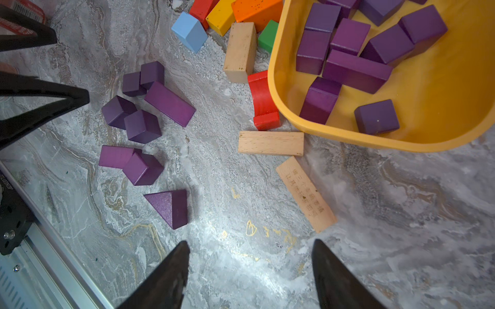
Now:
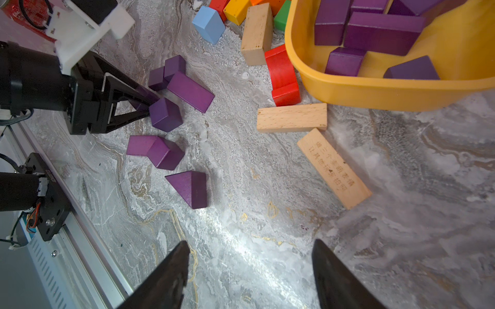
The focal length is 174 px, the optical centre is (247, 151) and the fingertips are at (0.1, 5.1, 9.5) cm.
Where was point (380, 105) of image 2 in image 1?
[350, 142]
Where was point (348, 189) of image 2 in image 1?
[318, 215]
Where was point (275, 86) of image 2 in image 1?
[257, 112]
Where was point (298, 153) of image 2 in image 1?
[276, 176]
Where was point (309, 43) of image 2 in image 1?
[290, 68]
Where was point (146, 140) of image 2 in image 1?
[122, 153]
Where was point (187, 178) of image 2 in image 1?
[168, 198]
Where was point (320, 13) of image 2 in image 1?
[302, 42]
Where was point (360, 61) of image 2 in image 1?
[335, 99]
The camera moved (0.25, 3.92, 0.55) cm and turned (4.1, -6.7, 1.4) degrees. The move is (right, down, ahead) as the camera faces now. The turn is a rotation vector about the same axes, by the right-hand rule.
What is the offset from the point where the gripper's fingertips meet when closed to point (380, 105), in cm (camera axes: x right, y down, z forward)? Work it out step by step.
Match in image 1: (350, 142)
Lens distortion: small
With the camera's turn undone = (350, 142) rotated by (-4.1, 6.7, -1.4) degrees = (379, 151)
Parallax in y = 151 - 105 = 46 px
Pixels from centre = 151 - 151 = 0 px
Depth = (focal length * move down - pixels from centre * move ahead) / parallax = (174 * 3.92 - 0 * 0.55) / 46 = (682.08 - 0) / 46 = 682.08 / 46 = 14.8 cm
Right of the camera ~ 11.3 cm
Down from the camera ~ -3.7 cm
Offset = (right, down, depth) - fingertips = (11.3, -3.7, 14.8) - (0.1, 5.1, 9.5) = (11.2, -8.8, 5.3) cm
Would the fingertips close on that exact spot? no
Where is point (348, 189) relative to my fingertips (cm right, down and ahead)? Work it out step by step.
Match in image 1: (318, 215)
Lens distortion: small
With the camera's turn undone = (318, 215) rotated by (-4.1, 6.7, -1.4) degrees = (348, 232)
Parallax in y = 232 - 189 = 43 px
Pixels from centre = 232 - 151 = 81 px
Depth = (focal length * move down - pixels from centre * move ahead) / parallax = (174 * 3.92 - 81 * 0.55) / 43 = (682.08 - 44.55) / 43 = 637.53 / 43 = 14.8 cm
Right of the camera ~ 8.6 cm
Down from the camera ~ 3.0 cm
Offset = (right, down, depth) - fingertips = (8.6, 3.0, 14.8) - (0.1, 5.1, 9.5) = (8.5, -2.1, 5.3) cm
Would the fingertips close on that exact spot? no
